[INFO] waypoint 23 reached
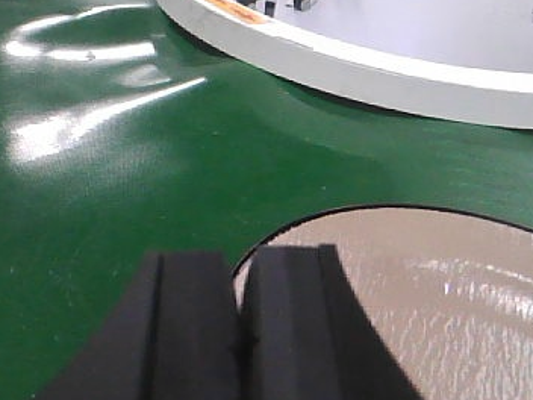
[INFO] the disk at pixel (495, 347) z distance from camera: 32.4 centimetres
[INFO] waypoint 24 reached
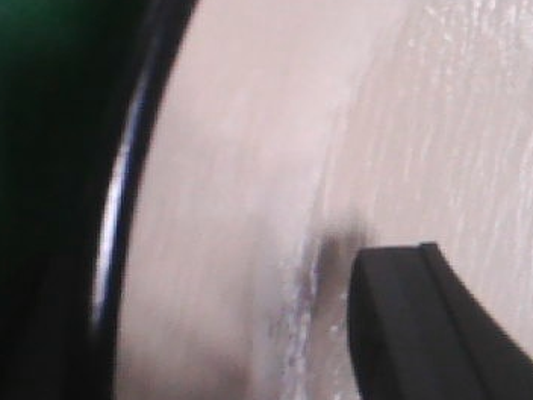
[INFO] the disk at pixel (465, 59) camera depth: 13.8 centimetres
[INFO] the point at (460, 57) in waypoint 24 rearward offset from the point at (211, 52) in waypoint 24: 3.7 centimetres
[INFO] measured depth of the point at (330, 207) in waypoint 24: 12.8 centimetres
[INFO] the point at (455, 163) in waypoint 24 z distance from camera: 14.0 centimetres
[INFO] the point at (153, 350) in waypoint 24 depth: 10.3 centimetres
